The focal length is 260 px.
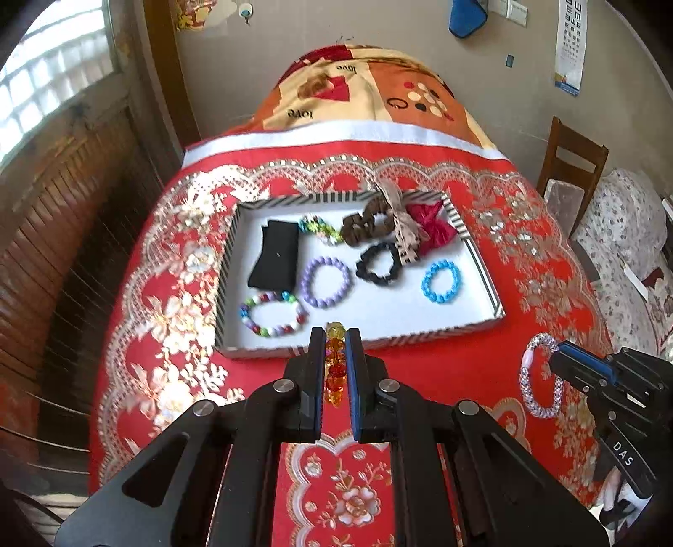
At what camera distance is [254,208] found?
0.378 metres

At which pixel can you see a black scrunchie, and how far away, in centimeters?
(379, 264), 34.5 centimeters

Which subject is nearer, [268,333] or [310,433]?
[310,433]

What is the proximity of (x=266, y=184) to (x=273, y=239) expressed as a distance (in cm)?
14.4

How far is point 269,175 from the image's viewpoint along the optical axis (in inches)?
16.66

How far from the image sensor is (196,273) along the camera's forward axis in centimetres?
34.0

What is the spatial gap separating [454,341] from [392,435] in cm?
25.7

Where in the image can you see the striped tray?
[484,324]

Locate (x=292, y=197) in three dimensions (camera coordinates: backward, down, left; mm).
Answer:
(-375, -118, 60)

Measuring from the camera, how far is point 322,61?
0.515 metres

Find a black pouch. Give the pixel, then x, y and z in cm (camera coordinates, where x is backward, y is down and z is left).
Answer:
[276,255], at (-31.8, -2.6, 7.1)

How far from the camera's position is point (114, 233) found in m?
0.425

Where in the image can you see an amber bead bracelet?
[335,364]

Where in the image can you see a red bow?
(433, 229)

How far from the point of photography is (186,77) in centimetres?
52.2

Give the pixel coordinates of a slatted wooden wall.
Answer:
[63,202]

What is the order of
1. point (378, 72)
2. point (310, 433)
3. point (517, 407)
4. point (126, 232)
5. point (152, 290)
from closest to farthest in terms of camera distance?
point (310, 433)
point (517, 407)
point (152, 290)
point (126, 232)
point (378, 72)

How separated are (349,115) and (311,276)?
0.346m

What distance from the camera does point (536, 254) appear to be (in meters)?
0.364

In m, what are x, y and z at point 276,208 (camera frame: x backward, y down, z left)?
(-0.384, -0.104, 0.088)

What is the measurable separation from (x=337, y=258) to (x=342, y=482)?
0.275m

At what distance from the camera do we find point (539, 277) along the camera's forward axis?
0.336 meters

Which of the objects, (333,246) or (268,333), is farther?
(333,246)
